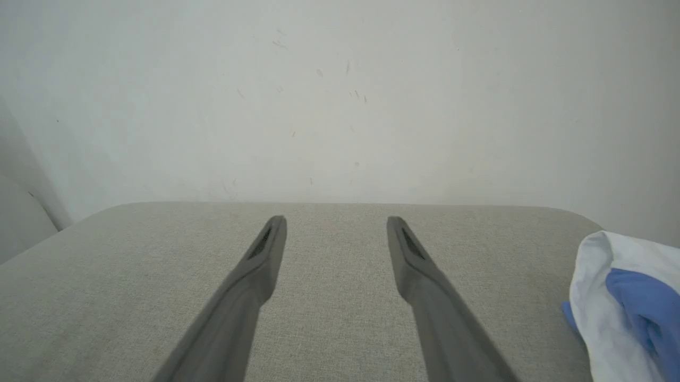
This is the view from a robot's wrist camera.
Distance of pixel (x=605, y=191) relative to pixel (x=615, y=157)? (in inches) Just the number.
3.1
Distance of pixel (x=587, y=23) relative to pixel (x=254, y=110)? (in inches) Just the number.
26.1
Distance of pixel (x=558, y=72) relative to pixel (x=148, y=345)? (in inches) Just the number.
29.1
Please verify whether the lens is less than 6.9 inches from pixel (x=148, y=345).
No
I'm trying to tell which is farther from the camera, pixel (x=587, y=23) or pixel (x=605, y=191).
pixel (x=605, y=191)
